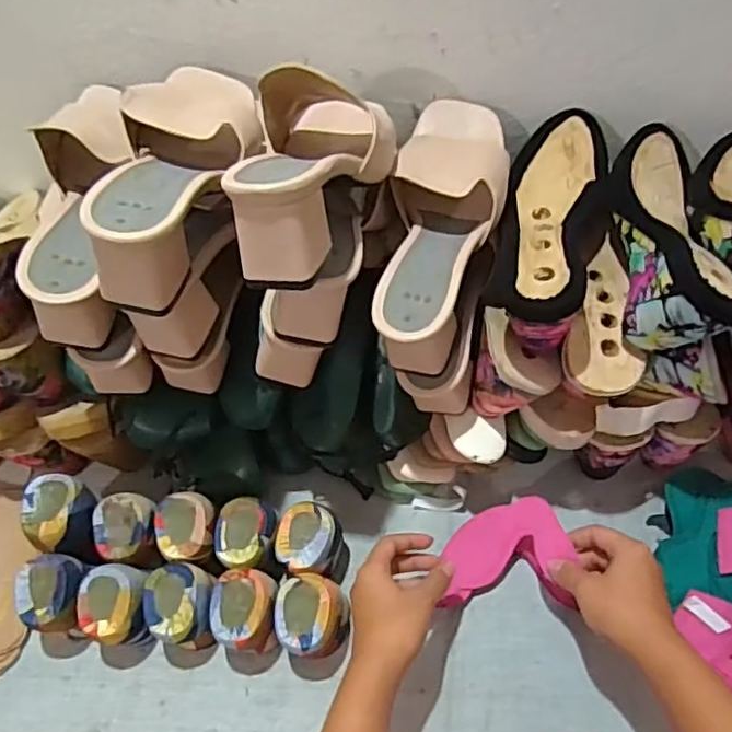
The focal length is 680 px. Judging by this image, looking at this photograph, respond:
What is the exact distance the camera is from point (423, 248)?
1.692 ft

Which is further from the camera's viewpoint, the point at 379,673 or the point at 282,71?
the point at 282,71

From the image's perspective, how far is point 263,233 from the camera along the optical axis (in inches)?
15.76

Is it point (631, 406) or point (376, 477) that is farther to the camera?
point (376, 477)

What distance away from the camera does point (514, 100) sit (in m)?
0.59

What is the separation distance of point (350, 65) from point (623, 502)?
0.45 meters

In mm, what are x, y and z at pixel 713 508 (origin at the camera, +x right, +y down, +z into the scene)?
(299, 123, 566)

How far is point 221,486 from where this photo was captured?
61.9cm

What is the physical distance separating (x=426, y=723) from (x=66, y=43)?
60.8 cm

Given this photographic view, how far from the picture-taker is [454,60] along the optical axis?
573mm

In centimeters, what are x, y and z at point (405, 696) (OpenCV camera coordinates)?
(3.1, 26.5, 52.1)

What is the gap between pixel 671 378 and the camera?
1.720 feet

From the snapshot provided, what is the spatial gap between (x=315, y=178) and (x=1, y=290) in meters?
0.25

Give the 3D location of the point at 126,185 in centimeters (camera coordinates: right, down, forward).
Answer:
(-14.9, -11.0, 44.6)

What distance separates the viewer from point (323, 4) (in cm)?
54.3

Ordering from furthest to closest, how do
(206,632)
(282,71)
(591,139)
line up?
(591,139)
(206,632)
(282,71)

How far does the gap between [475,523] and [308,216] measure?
0.31m

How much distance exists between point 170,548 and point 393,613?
0.678 feet

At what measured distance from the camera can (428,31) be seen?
55.6 cm

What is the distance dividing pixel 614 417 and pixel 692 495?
0.389 feet

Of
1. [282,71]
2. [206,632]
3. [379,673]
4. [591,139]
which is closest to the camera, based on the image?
[379,673]

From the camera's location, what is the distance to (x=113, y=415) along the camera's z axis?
576 mm

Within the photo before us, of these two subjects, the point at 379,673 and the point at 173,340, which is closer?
the point at 379,673
